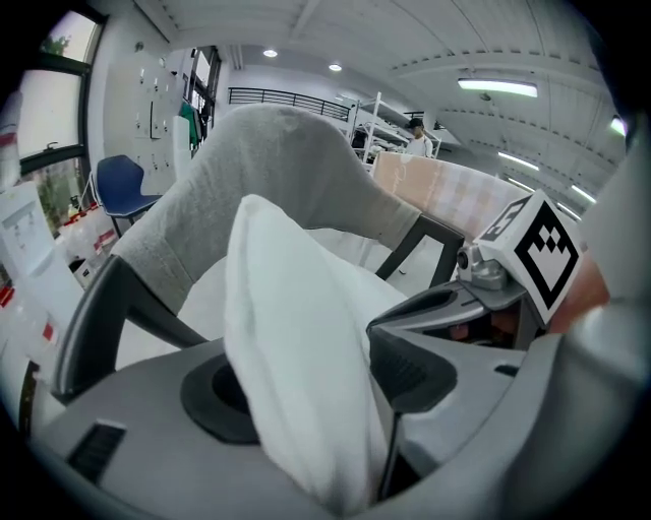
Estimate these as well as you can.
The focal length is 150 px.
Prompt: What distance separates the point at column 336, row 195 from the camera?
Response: Close to 34.0 cm.

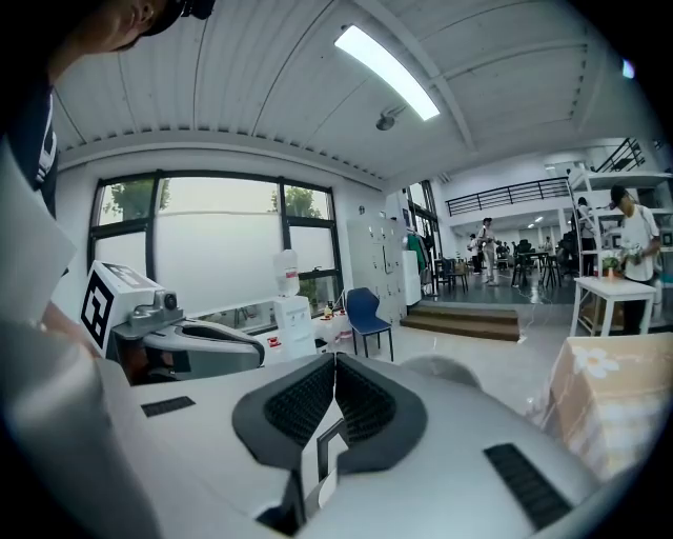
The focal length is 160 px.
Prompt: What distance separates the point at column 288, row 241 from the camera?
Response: Close to 215.6 cm.

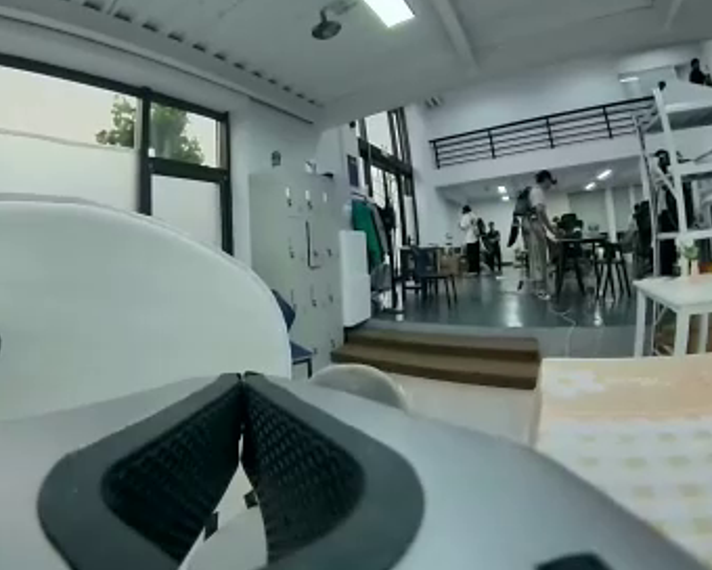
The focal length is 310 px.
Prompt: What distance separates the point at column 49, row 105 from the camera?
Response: Close to 126.0 cm.

